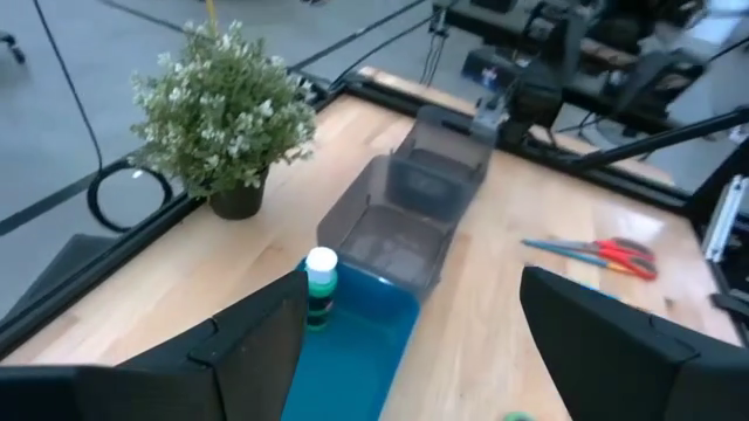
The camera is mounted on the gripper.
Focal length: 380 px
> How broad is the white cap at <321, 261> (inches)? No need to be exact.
1 inch.
